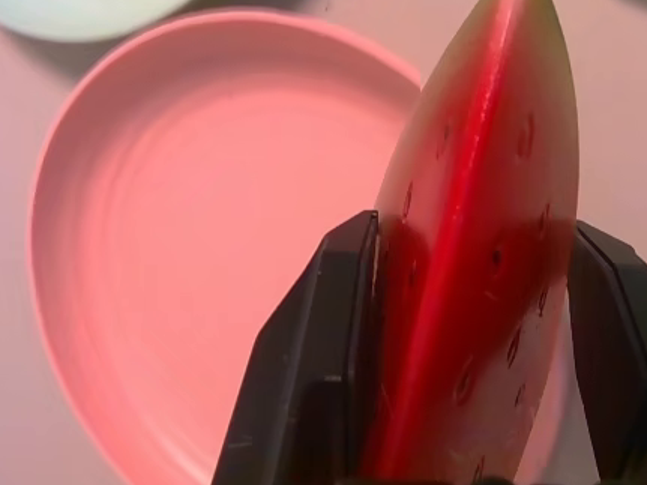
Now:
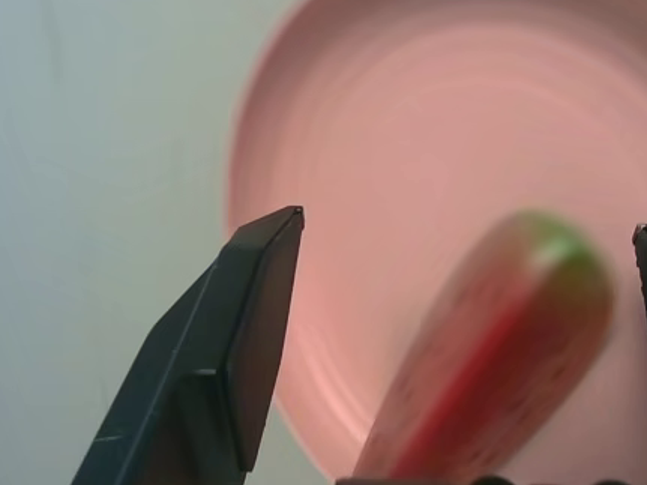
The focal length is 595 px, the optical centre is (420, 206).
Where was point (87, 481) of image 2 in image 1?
on the gripper
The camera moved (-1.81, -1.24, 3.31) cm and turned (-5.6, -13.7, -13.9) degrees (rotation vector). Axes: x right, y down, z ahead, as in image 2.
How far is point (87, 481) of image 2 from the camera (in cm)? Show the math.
In image 1: it moves with the camera, so can't triangulate
Depth ≈ 6.5 cm
